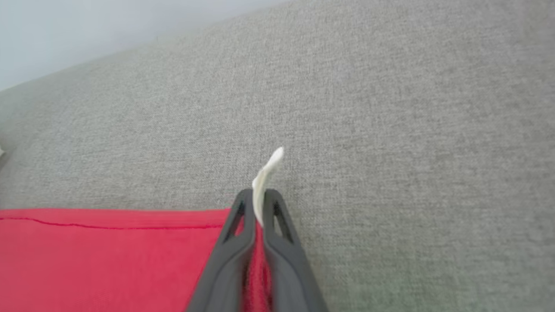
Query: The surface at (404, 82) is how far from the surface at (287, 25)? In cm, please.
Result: 9.7 cm.
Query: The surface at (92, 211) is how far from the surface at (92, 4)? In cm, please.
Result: 49.5 cm.
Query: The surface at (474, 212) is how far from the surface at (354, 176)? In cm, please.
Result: 4.4 cm.
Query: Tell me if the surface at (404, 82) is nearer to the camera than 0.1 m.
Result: Nope.
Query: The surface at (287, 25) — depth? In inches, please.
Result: 8.0 in.
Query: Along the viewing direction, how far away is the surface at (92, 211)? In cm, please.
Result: 14.6 cm.
